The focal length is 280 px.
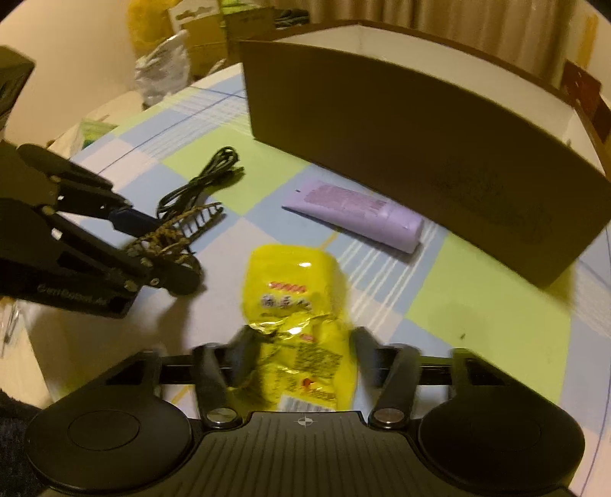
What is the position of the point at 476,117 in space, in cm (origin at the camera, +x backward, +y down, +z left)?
(-13.6, -9.2, -10.8)

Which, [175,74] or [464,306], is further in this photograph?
[175,74]

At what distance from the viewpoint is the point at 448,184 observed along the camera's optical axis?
0.187m

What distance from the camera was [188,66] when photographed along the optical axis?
2.969ft

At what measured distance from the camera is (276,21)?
3.402ft

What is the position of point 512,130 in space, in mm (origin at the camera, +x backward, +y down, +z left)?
(-124, -83, -127)

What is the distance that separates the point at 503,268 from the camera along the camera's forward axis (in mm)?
194

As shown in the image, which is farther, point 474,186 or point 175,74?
point 175,74

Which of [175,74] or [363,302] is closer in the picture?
[363,302]

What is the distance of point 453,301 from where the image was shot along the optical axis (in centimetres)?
18.0

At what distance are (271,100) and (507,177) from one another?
21.2 centimetres

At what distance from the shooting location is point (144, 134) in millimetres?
324

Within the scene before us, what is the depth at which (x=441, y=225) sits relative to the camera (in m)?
0.219

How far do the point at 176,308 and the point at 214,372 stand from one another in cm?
11.6

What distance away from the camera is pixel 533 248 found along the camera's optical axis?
16.6 cm

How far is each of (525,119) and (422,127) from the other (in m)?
0.074

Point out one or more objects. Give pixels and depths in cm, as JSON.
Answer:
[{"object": "yellow snack packet", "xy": [294, 301], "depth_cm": 12.2}]

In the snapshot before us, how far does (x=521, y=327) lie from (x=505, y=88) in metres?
0.307
